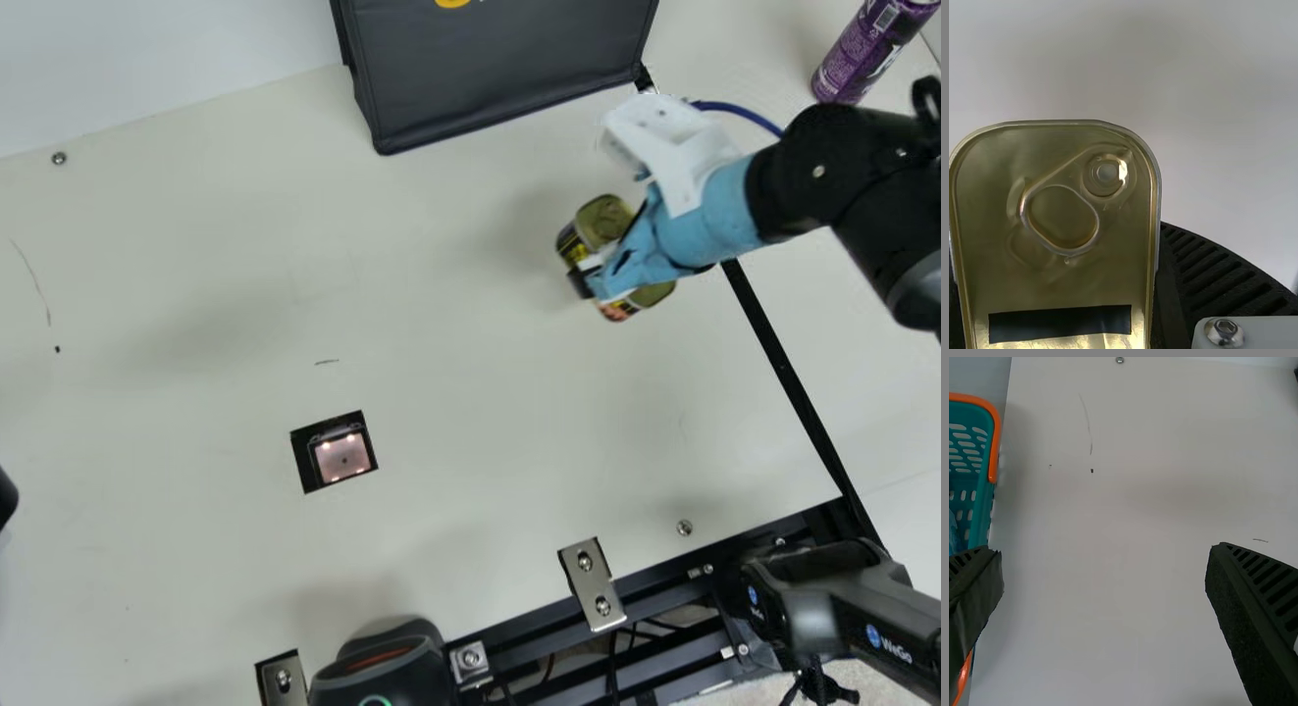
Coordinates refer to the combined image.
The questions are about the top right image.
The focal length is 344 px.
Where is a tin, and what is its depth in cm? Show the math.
Location: (1057, 271)
Opposite edges: (952, 269), (1156, 269)
Size in pixels = 1156 - 952 = 204 px
Physical size ≈ 5.3 cm
Distance = focal length × physical size / size in pixels = 344 × 5.3 / 204 = 8.9 cm
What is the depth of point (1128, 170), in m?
0.087
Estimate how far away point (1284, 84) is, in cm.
19.7
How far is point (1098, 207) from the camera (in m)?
0.087
